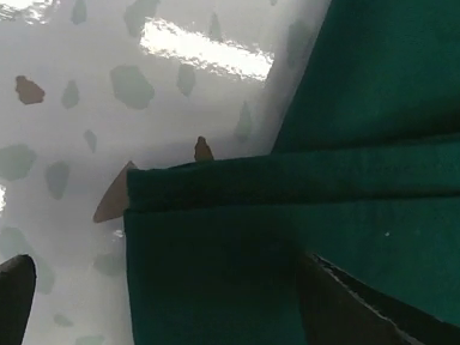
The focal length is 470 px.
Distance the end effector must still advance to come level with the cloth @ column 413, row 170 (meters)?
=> 0.040 meters
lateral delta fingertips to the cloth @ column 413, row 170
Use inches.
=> Right: 3.7 inches
